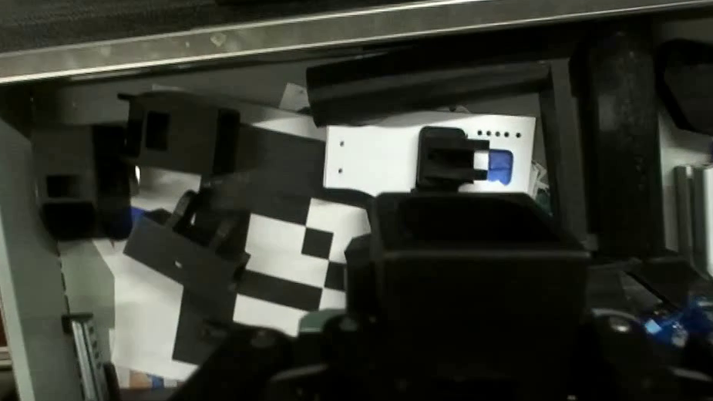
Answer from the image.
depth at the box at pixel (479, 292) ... 5.2 inches
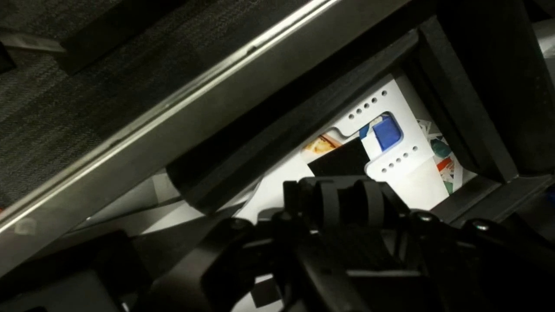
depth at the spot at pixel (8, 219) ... 4.9 inches
